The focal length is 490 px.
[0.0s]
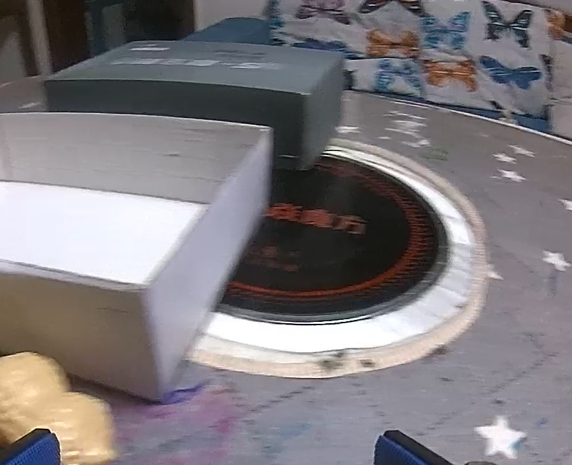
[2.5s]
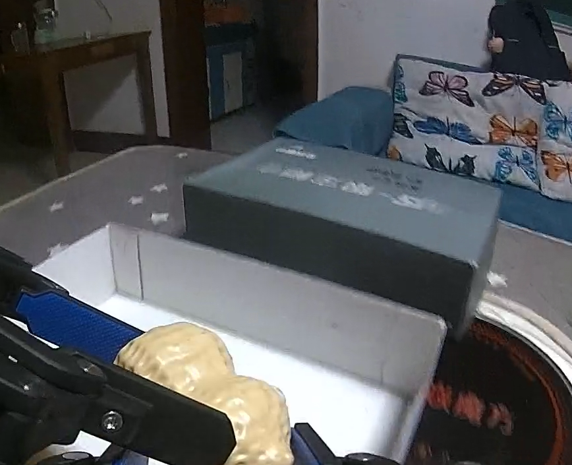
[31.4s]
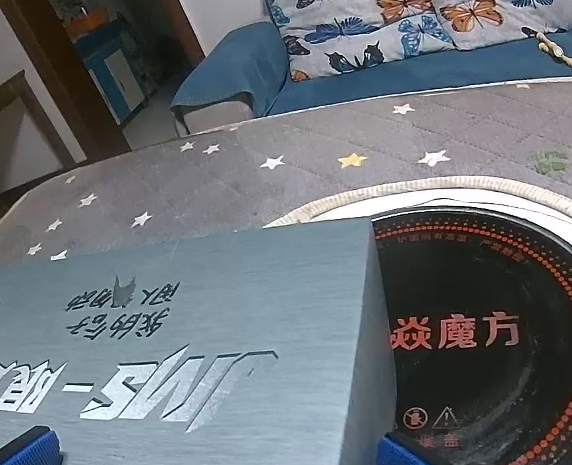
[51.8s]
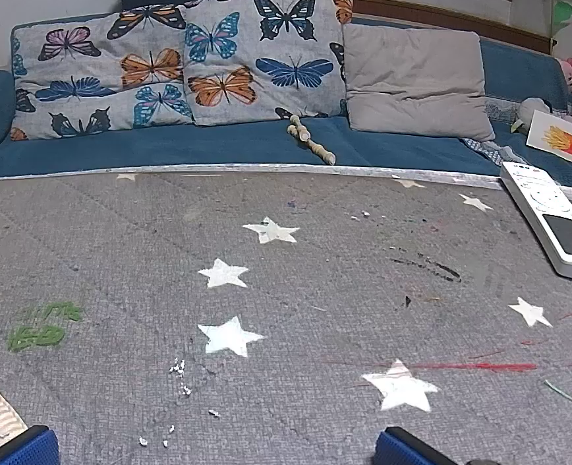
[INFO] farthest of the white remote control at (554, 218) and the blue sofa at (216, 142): the blue sofa
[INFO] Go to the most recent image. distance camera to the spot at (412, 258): 27 centimeters
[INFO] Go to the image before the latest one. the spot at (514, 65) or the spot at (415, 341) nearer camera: the spot at (415, 341)
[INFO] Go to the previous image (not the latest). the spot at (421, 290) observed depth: 29 centimeters
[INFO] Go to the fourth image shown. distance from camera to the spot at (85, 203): 29 centimeters
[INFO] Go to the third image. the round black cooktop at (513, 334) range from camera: 24 centimeters
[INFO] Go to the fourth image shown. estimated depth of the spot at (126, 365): 18 centimeters
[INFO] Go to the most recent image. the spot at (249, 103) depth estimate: 158 centimeters
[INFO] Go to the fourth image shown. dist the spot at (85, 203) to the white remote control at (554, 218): 32 centimeters
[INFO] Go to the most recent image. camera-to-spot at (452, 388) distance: 18 centimeters
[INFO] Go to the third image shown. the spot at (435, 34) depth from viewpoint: 158 centimeters
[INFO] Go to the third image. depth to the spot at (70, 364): 16 centimeters
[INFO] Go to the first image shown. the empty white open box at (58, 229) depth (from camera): 33 centimeters
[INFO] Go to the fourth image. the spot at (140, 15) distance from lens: 148 centimeters
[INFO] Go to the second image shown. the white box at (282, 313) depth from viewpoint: 35 centimeters
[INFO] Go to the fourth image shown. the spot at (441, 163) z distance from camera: 141 centimeters
